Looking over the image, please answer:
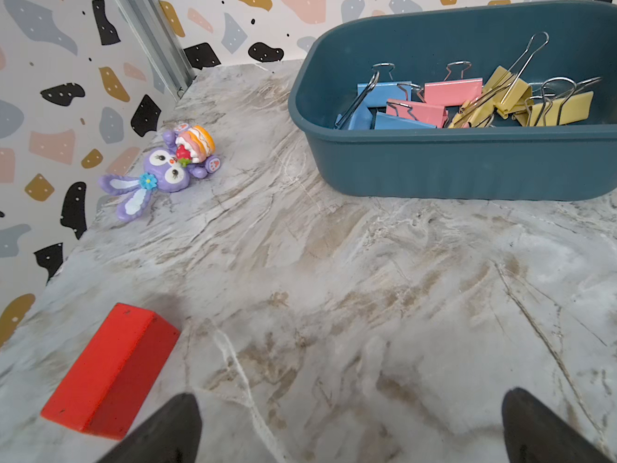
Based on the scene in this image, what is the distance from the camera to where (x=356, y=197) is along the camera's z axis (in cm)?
24.7

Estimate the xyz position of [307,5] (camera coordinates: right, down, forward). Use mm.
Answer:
(2, -262, 389)

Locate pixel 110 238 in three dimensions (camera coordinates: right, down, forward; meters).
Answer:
(-0.160, 0.005, 0.286)

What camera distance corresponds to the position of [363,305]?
19.2 centimetres

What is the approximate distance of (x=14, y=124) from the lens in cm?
31.5

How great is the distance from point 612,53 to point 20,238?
0.51m

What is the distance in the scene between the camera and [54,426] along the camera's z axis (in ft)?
0.65

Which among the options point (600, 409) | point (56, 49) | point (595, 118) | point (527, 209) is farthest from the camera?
point (56, 49)

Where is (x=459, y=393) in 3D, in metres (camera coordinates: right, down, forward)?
(0.077, 0.077, 0.150)

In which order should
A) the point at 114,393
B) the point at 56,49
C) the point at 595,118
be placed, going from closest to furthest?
1. the point at 114,393
2. the point at 595,118
3. the point at 56,49

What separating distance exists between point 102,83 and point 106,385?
338 mm

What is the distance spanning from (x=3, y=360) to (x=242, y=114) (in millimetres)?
264

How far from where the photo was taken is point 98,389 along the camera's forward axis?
174 mm

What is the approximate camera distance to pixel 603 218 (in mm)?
182

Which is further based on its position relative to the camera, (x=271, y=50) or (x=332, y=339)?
(x=271, y=50)

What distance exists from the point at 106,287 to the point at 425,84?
0.32 m

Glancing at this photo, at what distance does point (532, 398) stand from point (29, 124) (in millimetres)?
419

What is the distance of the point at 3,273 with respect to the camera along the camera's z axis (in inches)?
11.90

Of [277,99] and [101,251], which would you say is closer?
[101,251]

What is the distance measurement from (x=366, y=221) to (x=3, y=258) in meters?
0.31

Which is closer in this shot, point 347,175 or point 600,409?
point 600,409

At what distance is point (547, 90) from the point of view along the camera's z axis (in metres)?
0.26

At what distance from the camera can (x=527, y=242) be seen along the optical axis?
0.19 m
